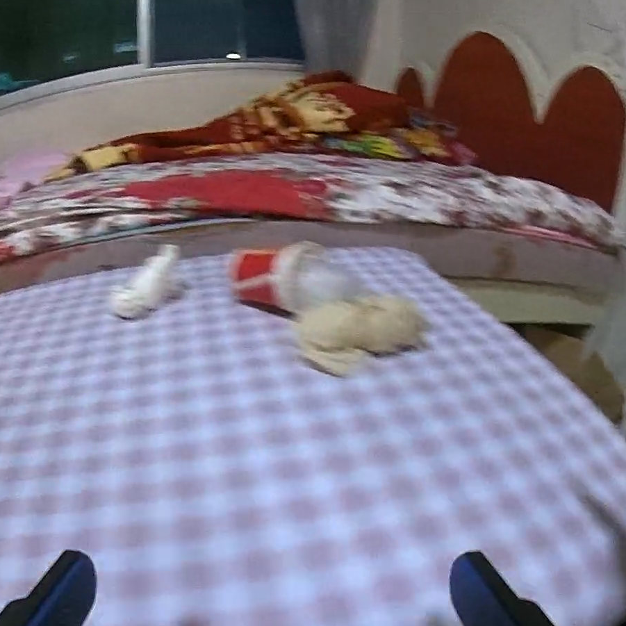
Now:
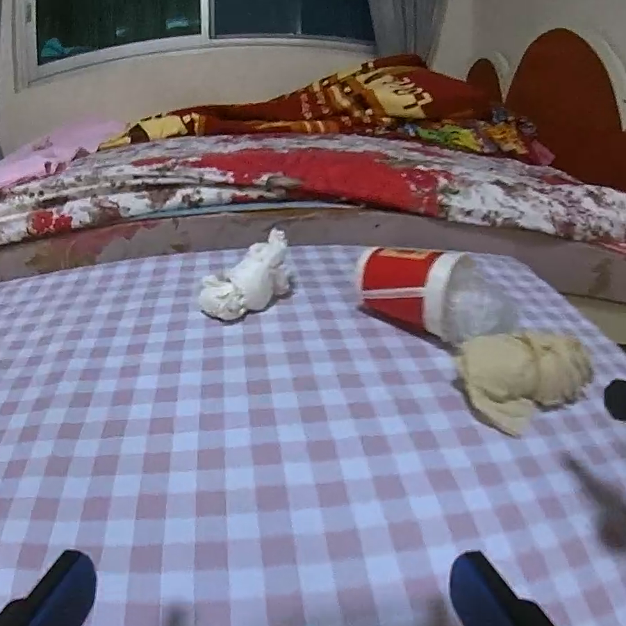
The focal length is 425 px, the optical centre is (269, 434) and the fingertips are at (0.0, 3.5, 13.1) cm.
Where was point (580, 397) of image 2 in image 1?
[420, 347]
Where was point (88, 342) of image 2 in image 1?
[26, 344]
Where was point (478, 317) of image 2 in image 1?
[320, 292]
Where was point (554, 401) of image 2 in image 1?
[383, 348]
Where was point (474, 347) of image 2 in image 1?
[312, 313]
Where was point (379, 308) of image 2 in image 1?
[247, 297]
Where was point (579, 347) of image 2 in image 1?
[412, 307]
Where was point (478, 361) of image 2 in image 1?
[309, 322]
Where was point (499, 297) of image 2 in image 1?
[345, 274]
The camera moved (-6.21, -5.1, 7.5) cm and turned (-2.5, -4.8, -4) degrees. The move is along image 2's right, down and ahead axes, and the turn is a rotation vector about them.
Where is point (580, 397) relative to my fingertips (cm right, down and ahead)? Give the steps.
Match in image 1: (420, 347)
Lens distortion: too large to triangulate
Depth by eye ≈ 24.5 cm
Right of the camera ≈ 22.4 cm
Down from the camera ≈ -2.7 cm
Offset = (right, down, depth) − fingertips = (22.4, -2.7, 24.5) − (0.0, 3.5, 13.1) = (22.4, -6.2, 11.4) cm
Is that point where the fingertips would close? no
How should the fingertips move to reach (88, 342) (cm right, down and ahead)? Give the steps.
Match in image 1: (26, 344)
Lens distortion: too large to triangulate
Depth by eye ≈ 30.4 cm
Right of the camera ≈ -14.1 cm
Down from the camera ≈ -7.2 cm
Offset = (right, down, depth) − fingertips = (-14.1, -7.2, 30.4) − (0.0, 3.5, 13.1) = (-14.1, -10.7, 17.3) cm
Is that point where the fingertips would close? no
